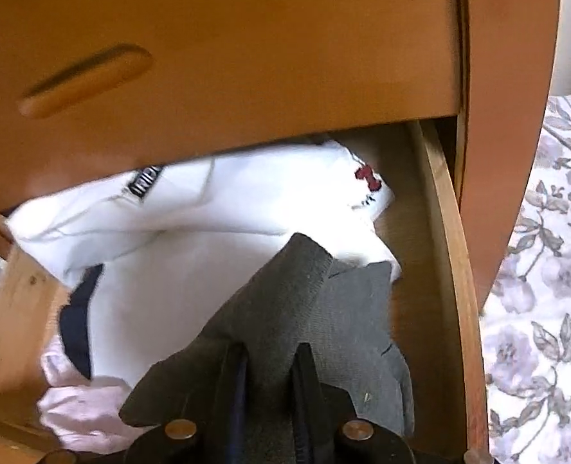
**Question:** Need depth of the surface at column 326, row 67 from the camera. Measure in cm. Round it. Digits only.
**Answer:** 17

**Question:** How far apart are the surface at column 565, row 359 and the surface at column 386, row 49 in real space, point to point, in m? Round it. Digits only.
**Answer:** 0.37

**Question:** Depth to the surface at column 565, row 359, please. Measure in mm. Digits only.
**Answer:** 322

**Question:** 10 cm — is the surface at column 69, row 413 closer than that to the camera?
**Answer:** no

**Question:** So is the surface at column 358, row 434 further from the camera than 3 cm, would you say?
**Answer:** yes

